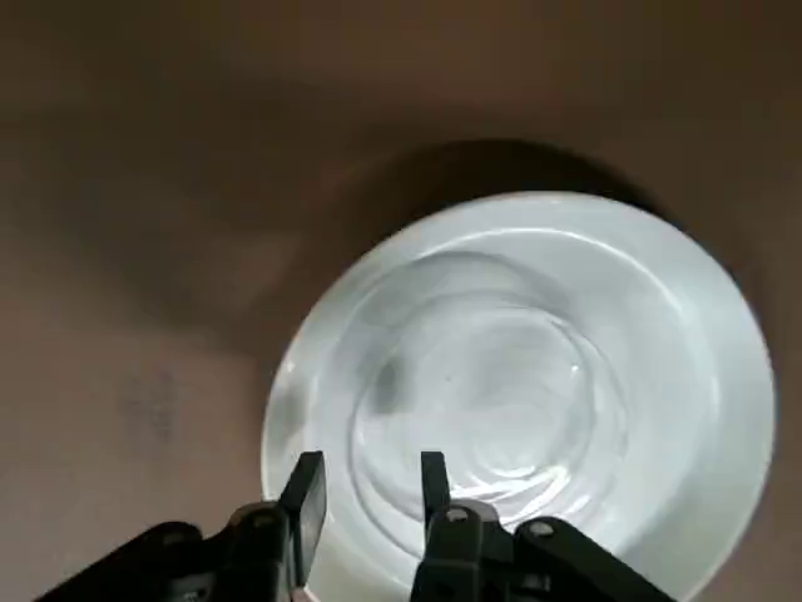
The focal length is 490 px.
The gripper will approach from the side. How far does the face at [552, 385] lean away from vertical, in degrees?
~89 deg
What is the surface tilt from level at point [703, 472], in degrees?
~39 deg
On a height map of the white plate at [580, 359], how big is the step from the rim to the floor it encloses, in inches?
~0.6 inches
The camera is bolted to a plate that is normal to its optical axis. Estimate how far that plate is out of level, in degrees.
~12 deg
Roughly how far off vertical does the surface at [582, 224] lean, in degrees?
~49 deg
